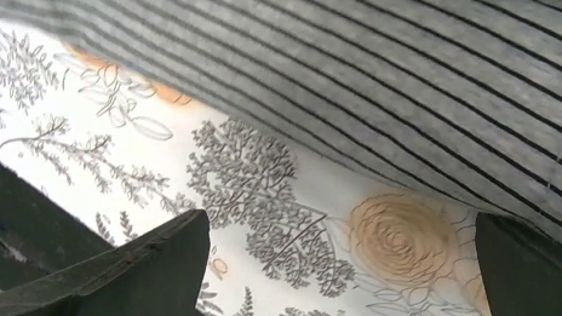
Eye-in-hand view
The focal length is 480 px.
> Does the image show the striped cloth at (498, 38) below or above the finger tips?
above
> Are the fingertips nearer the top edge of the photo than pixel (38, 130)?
no
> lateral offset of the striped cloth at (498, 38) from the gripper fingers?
3.7 centimeters to the right
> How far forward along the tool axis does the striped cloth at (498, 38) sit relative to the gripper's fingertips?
1.3 centimeters
